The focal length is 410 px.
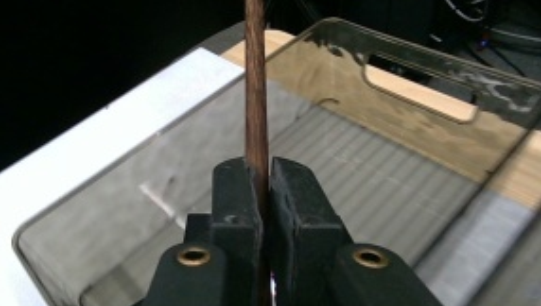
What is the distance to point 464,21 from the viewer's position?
138.3cm

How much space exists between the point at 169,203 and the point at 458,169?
0.20m

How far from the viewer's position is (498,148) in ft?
0.93

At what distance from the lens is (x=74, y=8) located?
0.80 meters

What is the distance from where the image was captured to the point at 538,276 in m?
0.24

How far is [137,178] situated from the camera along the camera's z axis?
0.24 m

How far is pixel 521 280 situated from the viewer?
0.800ft

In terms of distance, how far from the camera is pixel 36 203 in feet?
1.00

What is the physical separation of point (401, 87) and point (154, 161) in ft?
0.63

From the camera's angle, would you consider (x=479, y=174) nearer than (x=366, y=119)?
Yes

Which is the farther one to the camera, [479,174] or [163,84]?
[163,84]

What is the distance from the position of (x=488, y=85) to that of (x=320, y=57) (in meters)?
0.12

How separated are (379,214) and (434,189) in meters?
0.04

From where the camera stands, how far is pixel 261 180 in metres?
0.10

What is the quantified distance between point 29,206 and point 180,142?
0.488 ft

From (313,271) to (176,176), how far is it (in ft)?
0.69

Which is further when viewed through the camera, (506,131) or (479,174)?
(479,174)

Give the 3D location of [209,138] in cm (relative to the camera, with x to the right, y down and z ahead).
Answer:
(-4.2, -1.0, 27.8)

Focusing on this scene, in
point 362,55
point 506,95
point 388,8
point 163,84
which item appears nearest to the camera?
point 506,95

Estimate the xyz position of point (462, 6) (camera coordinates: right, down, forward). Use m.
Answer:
(0.589, -0.455, 1.367)

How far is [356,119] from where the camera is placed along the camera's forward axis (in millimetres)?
342

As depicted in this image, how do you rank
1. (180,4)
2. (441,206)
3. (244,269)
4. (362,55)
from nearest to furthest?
(244,269) → (441,206) → (362,55) → (180,4)

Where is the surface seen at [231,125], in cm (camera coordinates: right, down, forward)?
(-2.8, -1.9, 29.1)
